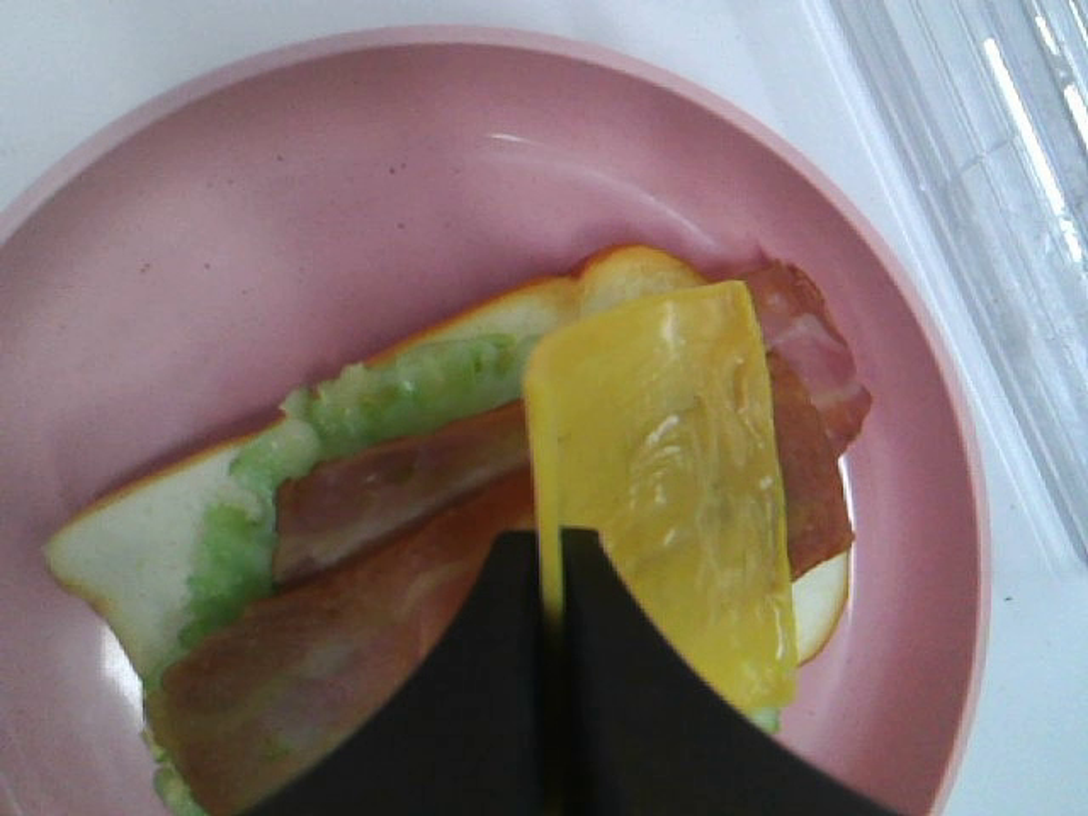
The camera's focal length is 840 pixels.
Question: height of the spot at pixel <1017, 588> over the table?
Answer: 0.0 centimeters.

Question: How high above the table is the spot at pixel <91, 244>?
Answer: 1.7 centimeters.

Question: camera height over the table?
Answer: 18.1 centimeters.

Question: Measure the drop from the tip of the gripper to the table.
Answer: 6.4 centimeters.

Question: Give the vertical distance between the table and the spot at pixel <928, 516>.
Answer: 2.2 centimeters.

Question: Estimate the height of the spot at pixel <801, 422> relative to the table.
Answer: 3.7 centimeters.

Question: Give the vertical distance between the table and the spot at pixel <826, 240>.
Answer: 2.6 centimeters.

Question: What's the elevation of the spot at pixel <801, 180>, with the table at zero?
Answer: 3.1 centimeters.

